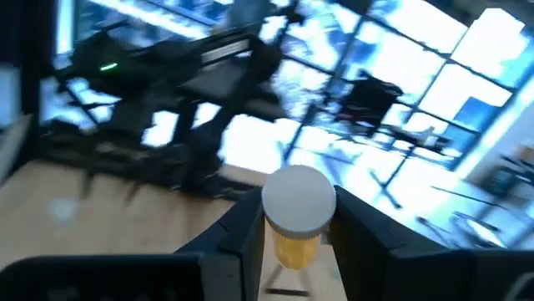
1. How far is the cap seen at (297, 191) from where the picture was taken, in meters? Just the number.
0.097
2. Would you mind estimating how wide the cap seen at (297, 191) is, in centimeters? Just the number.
2.5
